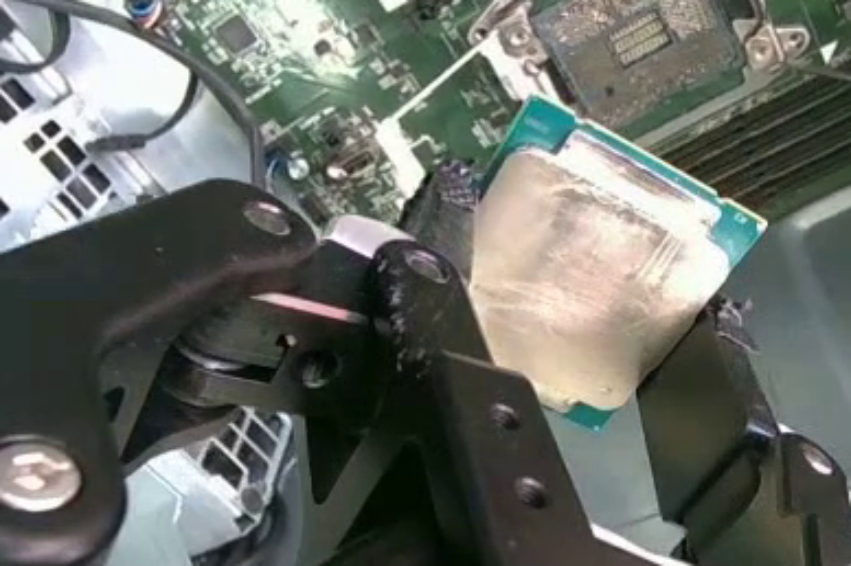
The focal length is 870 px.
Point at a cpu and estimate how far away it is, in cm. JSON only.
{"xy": [610, 257], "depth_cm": 14.1}
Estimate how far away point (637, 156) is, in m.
0.136
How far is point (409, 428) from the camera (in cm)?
9.0
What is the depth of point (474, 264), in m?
0.142
